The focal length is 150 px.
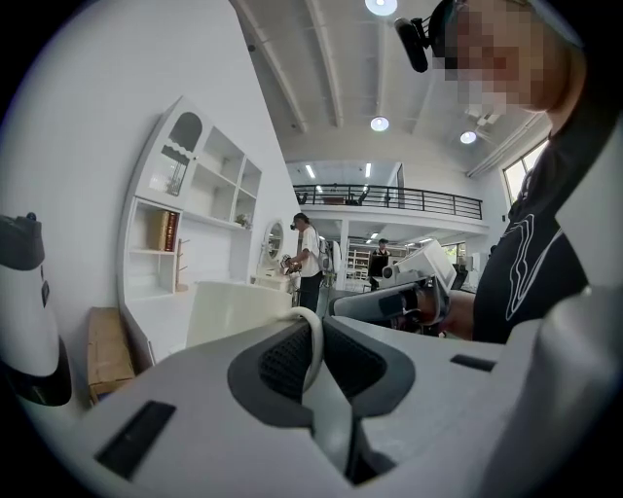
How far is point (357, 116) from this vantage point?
4.187 metres

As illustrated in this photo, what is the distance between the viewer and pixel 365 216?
4.747m

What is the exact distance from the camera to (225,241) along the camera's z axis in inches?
51.26

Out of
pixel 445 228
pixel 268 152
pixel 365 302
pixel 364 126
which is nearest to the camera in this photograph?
pixel 365 302

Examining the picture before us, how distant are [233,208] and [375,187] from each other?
5294 millimetres

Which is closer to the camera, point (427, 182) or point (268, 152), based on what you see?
point (268, 152)

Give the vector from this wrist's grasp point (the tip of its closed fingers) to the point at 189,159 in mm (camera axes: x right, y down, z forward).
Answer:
(-728, -572, 514)

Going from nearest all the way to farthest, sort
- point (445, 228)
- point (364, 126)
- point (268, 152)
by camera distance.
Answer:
1. point (268, 152)
2. point (445, 228)
3. point (364, 126)

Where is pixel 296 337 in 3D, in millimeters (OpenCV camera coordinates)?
(-11, 57, 84)

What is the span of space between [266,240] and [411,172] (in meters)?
5.847

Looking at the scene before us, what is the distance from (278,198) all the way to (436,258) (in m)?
2.380

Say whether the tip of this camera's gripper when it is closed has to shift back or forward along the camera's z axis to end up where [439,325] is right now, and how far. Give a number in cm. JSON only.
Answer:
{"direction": "forward", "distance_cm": 4.0}

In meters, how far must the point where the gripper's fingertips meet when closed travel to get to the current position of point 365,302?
0.055

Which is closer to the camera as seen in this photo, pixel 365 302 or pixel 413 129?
pixel 365 302

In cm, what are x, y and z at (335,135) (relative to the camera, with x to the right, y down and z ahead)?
(87.4, -443.7, 493.0)

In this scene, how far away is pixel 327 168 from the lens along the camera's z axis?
5702mm

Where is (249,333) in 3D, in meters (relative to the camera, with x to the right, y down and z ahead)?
(-0.039, 0.053, 0.080)

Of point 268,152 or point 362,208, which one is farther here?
point 362,208

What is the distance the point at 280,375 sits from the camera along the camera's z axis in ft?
0.220

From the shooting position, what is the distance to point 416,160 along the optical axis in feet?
14.835

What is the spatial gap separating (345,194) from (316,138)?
2549 millimetres

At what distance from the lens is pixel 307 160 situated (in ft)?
17.113

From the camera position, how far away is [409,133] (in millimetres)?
4307

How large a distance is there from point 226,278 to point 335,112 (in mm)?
6086

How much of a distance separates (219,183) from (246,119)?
3.317 ft

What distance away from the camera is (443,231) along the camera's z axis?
432.5cm

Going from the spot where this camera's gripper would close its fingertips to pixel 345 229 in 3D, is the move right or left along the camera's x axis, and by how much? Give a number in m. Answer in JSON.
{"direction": "right", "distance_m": 1.080}
